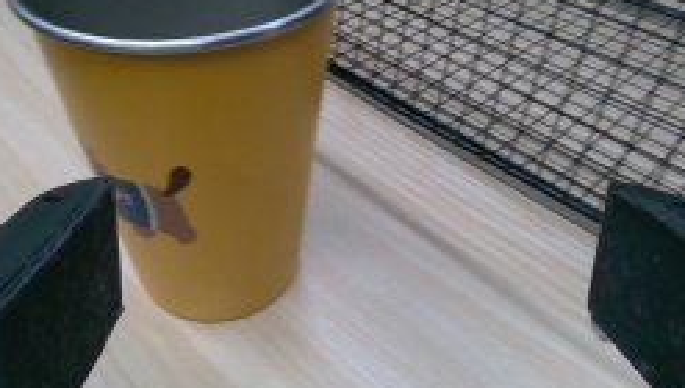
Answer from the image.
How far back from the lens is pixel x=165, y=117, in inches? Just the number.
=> 5.3
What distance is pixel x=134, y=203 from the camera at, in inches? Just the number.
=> 6.3
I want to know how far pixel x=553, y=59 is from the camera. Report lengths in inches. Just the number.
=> 13.2
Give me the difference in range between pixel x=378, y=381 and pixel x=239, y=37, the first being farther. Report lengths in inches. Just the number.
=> 2.8
